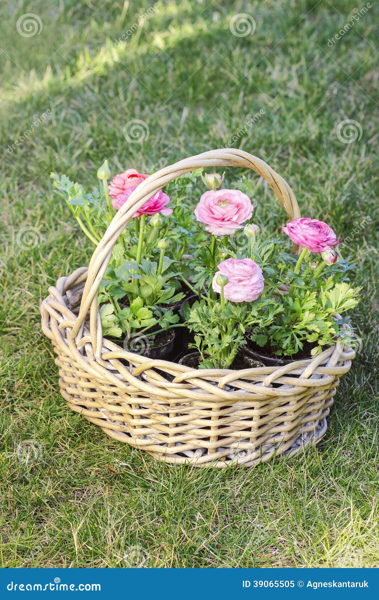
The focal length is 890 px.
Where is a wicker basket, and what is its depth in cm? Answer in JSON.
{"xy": [178, 388], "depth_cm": 108.8}
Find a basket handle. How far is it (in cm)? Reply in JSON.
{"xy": [143, 197], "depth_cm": 107.8}
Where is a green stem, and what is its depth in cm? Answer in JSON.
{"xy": [140, 238], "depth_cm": 118.3}
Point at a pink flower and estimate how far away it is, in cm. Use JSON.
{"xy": [148, 205], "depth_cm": 115.5}
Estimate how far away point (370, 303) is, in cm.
148.0
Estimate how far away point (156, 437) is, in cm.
115.7
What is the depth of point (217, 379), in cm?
109.9
